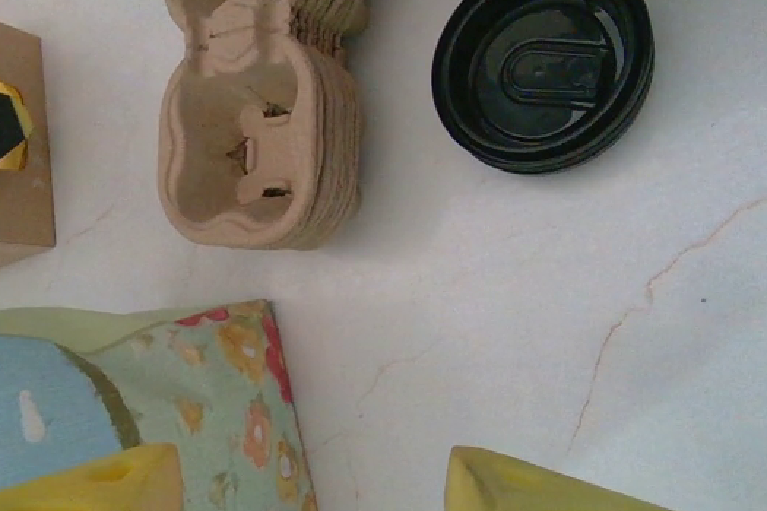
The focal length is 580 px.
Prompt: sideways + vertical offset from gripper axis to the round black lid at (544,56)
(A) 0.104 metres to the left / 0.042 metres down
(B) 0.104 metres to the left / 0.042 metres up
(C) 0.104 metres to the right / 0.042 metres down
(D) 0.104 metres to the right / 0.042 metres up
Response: D

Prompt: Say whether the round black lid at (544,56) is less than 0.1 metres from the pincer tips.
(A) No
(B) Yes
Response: A

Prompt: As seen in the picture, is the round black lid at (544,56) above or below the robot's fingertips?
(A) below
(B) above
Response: B

